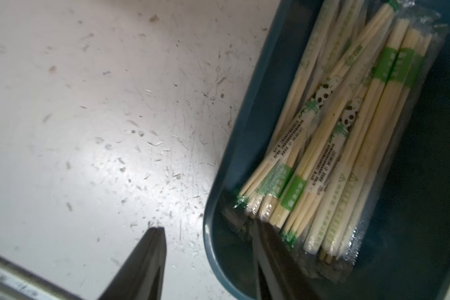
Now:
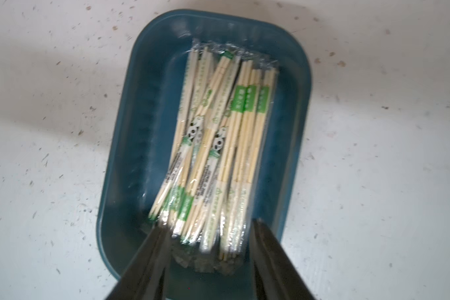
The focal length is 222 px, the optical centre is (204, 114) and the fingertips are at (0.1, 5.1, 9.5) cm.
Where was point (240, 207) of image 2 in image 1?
[358, 202]
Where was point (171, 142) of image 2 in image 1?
[283, 103]
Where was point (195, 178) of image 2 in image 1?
[312, 158]
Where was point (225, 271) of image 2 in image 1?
[333, 277]
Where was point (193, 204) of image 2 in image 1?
[305, 190]
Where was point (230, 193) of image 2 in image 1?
[351, 181]
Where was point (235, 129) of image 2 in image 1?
[374, 102]
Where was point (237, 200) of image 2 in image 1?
[359, 191]
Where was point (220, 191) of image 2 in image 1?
[343, 178]
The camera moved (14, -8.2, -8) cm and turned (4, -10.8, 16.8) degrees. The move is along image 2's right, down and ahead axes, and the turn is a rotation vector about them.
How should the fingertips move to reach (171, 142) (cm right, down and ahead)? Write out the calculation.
Match in image 1: (283, 103)
Lens distortion: small
With the camera's turn undone = (283, 103) rotated by (-4, 10.8, -16.8) degrees = (328, 87)
Disparity in x = 328 - 171 = 157 px
Pixels from centre = 328 - 204 = 124 px
Depth = (focal length · move right - pixels from centre · move ahead) / disparity = (222 · 14 - 124 · (-8)) / 157 = (3108 - (-992)) / 157 = 4100 / 157 = 26.1 cm
Right of the camera ≈ -3.9 cm
Down from the camera ≈ 3.1 cm
Offset = (right, down, depth) - fingertips = (-3.9, 3.1, 26.1) - (0.1, 5.1, 9.5) = (-4.0, -2.0, 16.6) cm
Is that point where the fingertips would close? no
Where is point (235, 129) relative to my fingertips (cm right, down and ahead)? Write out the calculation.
Match in image 1: (374, 102)
Lens distortion: small
With the camera's turn undone = (374, 102) rotated by (-4, 10.8, -16.8) degrees = (438, 53)
Disparity in x = 438 - 235 = 203 px
Pixels from centre = 438 - 204 = 234 px
Depth = (focal length · move right - pixels from centre · move ahead) / disparity = (222 · 14 - 234 · (-8)) / 203 = (3108 - (-1872)) / 203 = 4980 / 203 = 24.5 cm
Right of the camera ≈ 3.4 cm
Down from the camera ≈ 1.5 cm
Offset = (right, down, depth) - fingertips = (3.4, 1.5, 24.5) - (0.1, 5.1, 9.5) = (3.3, -3.6, 15.0) cm
Is that point where the fingertips would close? no
